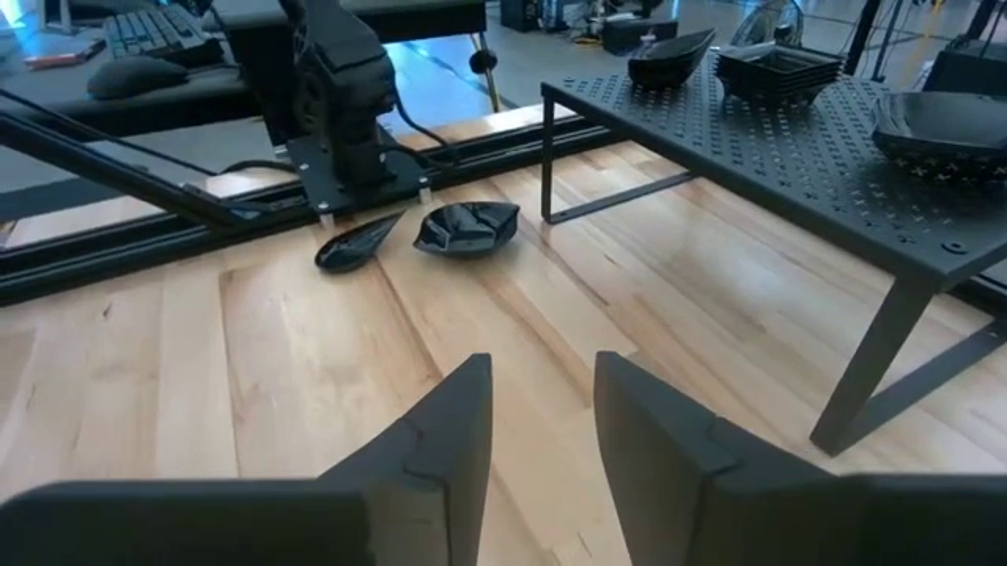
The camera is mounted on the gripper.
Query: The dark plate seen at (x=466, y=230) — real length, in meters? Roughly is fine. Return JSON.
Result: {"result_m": 0.09}
